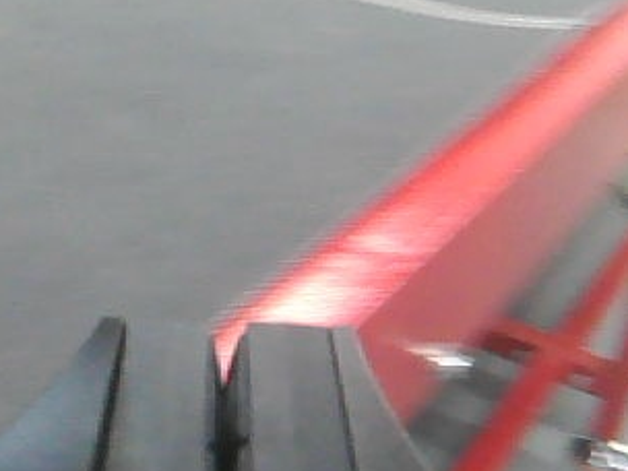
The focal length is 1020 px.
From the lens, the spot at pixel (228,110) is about 0.48 m away.
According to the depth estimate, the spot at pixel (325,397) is 0.11 m from the camera.
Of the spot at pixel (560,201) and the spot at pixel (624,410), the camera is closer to the spot at pixel (560,201).
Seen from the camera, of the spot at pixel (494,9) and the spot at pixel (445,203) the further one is the spot at pixel (494,9).
